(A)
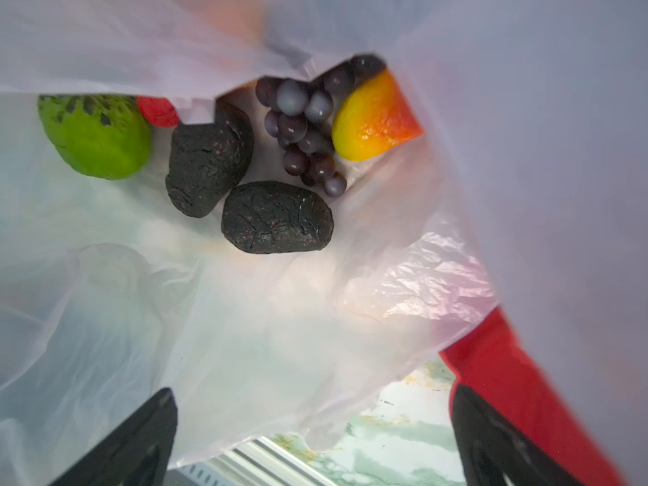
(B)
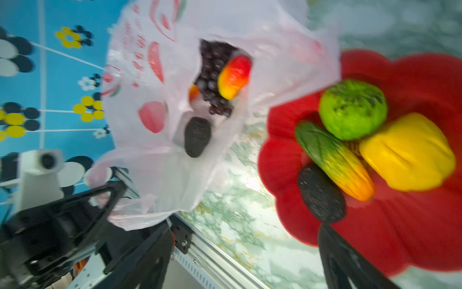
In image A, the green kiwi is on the left.
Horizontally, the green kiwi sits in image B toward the right.
